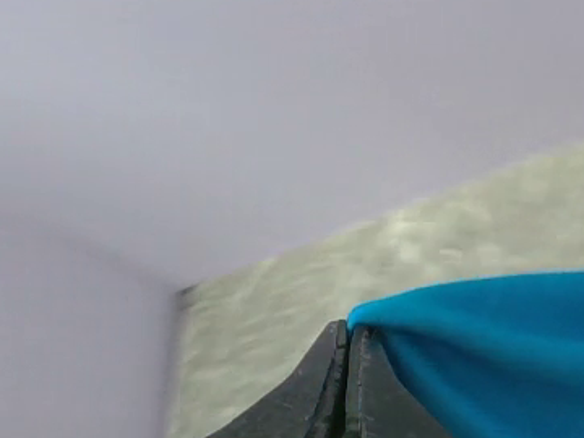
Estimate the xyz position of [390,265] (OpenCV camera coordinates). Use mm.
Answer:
(126, 59, 805)

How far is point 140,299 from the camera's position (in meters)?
1.085

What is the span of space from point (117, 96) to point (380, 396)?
67.0 centimetres

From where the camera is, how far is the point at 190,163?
808mm

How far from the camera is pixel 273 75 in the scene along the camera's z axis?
2.172 feet

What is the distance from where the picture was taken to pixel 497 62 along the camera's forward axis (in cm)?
61.3

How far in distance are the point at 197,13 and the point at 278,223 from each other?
0.364 metres

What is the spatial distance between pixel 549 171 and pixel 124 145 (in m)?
0.497

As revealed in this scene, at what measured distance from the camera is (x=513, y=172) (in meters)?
0.731

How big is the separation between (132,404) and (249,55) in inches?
24.11

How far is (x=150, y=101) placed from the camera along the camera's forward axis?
2.357ft

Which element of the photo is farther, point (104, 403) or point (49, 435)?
point (104, 403)

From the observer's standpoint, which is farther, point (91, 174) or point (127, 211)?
point (127, 211)

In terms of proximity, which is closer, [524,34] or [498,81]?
[524,34]

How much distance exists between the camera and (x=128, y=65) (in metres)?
0.674

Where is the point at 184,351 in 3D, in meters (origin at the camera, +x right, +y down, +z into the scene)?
(-0.170, 0.212, 1.037)

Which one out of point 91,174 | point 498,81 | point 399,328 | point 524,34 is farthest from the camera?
point 91,174

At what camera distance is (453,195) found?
30.80 inches

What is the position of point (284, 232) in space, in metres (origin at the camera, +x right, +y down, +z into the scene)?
(-0.009, 0.021, 0.930)

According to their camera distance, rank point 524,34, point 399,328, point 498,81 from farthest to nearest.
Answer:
point 498,81 > point 524,34 > point 399,328

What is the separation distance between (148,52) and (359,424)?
619 millimetres

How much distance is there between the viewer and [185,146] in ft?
2.567

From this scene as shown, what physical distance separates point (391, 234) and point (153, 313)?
0.468 meters
